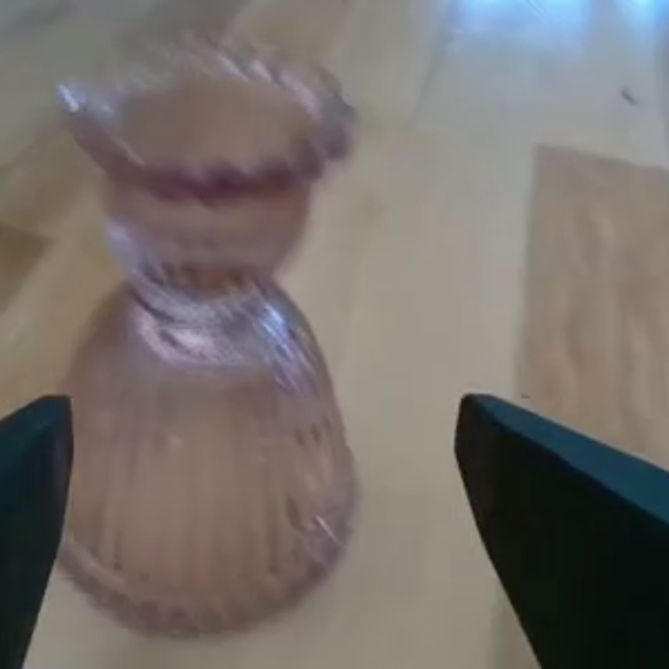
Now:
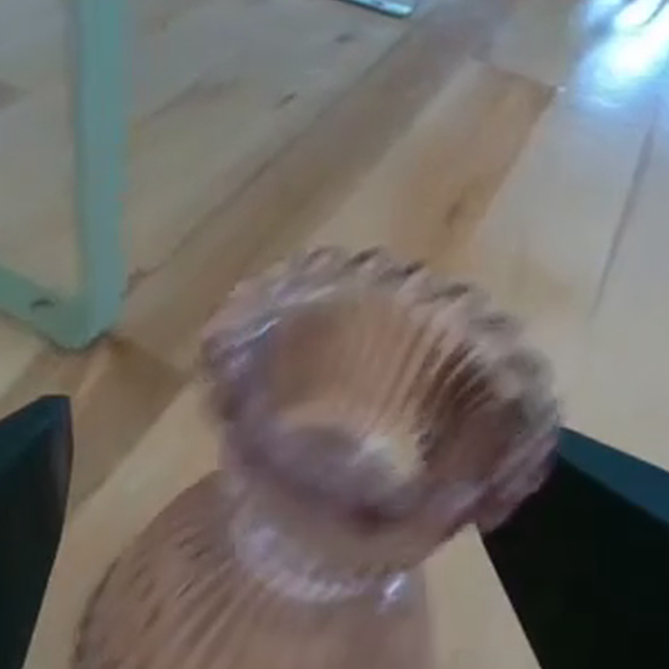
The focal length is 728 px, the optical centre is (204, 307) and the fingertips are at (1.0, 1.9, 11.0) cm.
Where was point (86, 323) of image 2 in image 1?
out of view
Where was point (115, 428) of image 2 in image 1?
out of view
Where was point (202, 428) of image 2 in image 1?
[84, 264]
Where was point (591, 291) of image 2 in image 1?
[407, 118]
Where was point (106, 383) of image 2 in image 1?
out of view
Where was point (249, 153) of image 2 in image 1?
[89, 59]
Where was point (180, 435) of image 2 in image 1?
[49, 288]
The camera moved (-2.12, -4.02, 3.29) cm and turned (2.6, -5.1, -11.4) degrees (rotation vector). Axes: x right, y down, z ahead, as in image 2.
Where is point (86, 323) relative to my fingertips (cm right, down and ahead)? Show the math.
Match in image 1: out of view, so can't triangulate
Estimated depth ≈ 21.2 cm
Right of the camera = (x - centre x) × depth / focal length = (86 - 204) × 21.2 / 728 = -3.4 cm
Down from the camera = (y - centre y) × depth / focal length = (323 - 307) × 21.2 / 728 = 0.5 cm
From the fingertips = (right, down, depth) - fingertips = (-3.4, 0.5, 21.2) - (1.0, 1.9, 11.0) = (-4.4, -1.4, 10.2) cm
Between the fingers? no
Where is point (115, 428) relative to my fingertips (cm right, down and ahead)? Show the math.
Match in image 1: out of view, so can't triangulate
Estimated depth ≈ 19.9 cm
Right of the camera = (x - centre x) × depth / focal length = (115 - 204) × 19.9 / 728 = -2.4 cm
Down from the camera = (y - centre y) × depth / focal length = (428 - 307) × 19.9 / 728 = 3.3 cm
From the fingertips = (right, down, depth) - fingertips = (-2.4, 3.3, 19.9) - (1.0, 1.9, 11.0) = (-3.4, 1.4, 8.9) cm
Between the fingers? no
